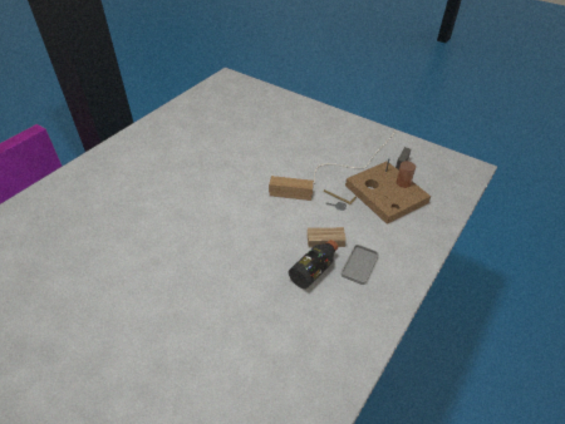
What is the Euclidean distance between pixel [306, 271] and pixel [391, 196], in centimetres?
35.9
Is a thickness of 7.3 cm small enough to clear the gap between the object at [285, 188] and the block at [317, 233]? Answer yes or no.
Yes.
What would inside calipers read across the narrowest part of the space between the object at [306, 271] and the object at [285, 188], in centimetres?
17.3
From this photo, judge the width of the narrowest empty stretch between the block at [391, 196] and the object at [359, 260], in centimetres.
10.7
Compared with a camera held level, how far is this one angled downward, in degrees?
45
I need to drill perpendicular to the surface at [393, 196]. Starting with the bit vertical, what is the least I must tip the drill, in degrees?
0
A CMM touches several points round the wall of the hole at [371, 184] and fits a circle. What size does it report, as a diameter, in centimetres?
3.8
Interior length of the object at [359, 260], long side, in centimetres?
9.7
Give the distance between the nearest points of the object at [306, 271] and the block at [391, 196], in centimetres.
17.3
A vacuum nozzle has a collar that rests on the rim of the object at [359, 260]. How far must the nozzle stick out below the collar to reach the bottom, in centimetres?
0.8
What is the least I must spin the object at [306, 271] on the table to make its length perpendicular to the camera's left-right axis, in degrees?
40
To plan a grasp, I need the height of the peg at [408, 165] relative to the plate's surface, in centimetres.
6.0
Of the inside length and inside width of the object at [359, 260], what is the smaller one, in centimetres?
5.6
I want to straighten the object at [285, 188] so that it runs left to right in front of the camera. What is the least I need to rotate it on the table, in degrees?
9
